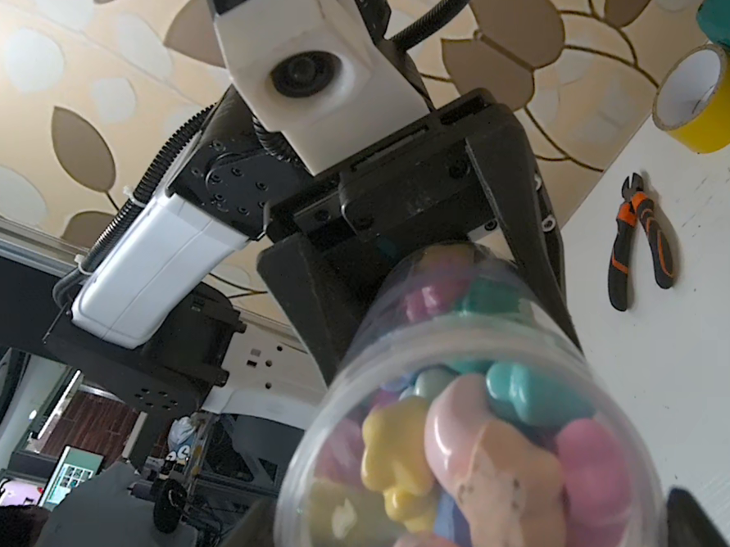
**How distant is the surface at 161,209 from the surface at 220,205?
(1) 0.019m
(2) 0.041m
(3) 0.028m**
2

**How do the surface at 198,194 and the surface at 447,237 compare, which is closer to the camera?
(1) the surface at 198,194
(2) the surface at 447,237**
2

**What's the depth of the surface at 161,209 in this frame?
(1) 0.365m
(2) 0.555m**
1

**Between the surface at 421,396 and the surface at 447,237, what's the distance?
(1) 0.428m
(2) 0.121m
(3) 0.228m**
2

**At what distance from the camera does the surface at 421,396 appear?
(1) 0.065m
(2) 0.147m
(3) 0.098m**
3

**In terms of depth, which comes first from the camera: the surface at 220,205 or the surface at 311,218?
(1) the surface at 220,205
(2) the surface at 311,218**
2

